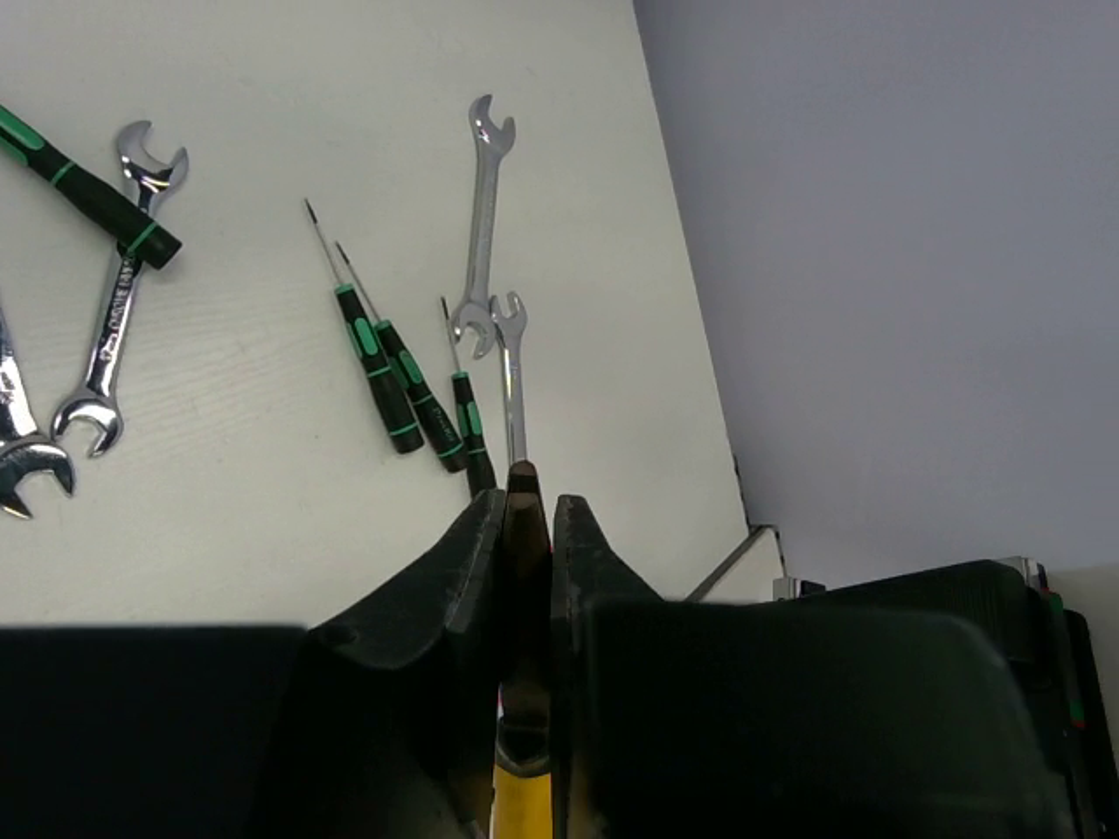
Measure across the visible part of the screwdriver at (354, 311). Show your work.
True size: about 14.2 cm
Edge pixels: (309, 202), (411, 449)
Size in the image = sqrt((411 - 309)^2 + (449 - 202)^2) = 267 px
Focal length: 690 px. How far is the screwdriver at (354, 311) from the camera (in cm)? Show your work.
Distance = focal length * true size / size in the image = 690 * 14.2 / 267 = 36.7 cm
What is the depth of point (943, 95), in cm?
54.3
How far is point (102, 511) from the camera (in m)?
0.278
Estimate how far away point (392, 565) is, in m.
0.382
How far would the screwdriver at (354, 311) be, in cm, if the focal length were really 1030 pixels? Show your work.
Distance = focal length * true size / size in the image = 1030 * 14.2 / 267 = 54.8 cm
